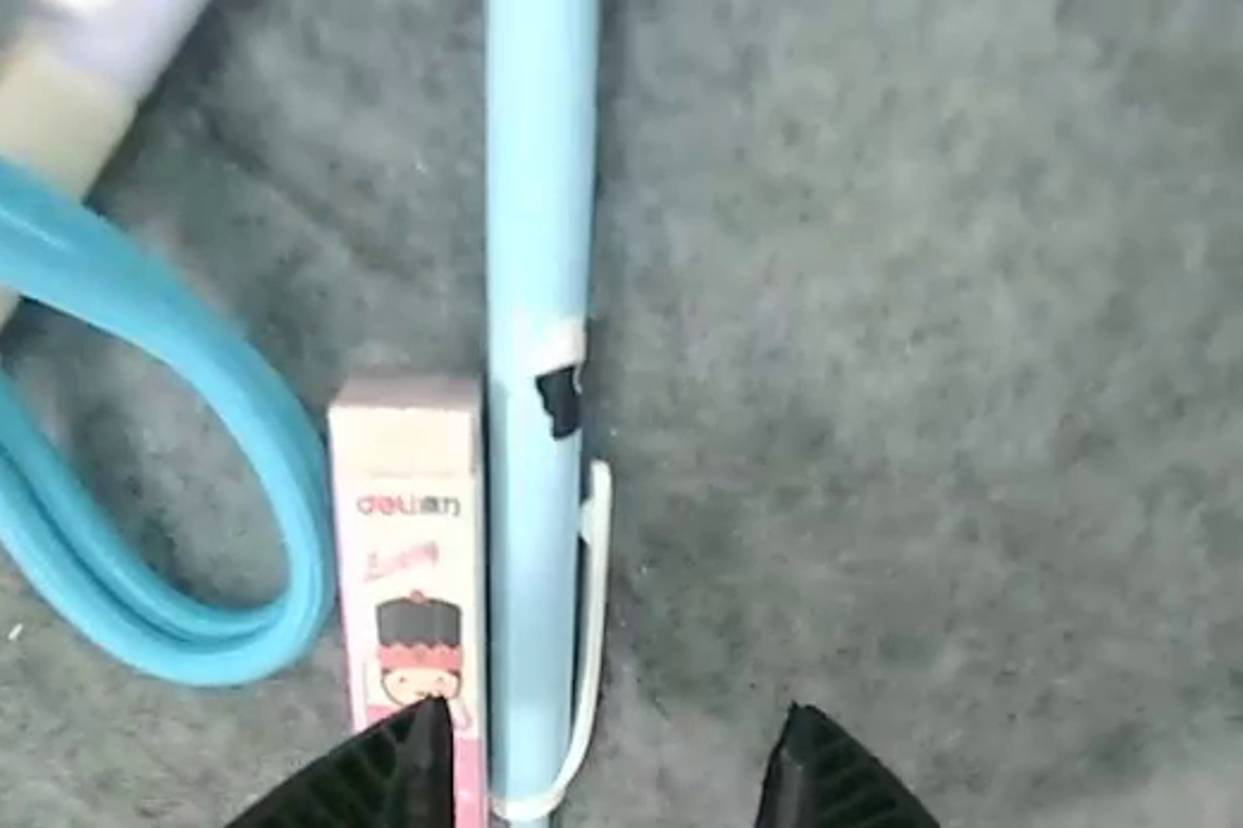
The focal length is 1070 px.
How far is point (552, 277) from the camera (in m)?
0.12
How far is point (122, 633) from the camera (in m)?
0.14
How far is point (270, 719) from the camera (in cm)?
15.1
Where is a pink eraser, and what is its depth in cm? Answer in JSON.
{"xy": [406, 542], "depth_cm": 12.2}
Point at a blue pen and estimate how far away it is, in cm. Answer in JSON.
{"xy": [542, 280], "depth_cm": 11.6}
